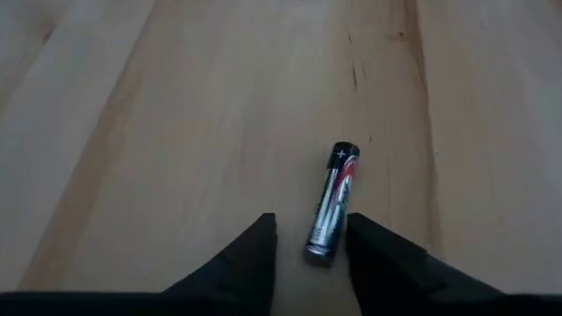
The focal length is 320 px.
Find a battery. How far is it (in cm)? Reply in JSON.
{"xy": [320, 248], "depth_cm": 9.1}
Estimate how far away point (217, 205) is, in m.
0.10
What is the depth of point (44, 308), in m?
0.04
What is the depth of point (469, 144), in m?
0.11
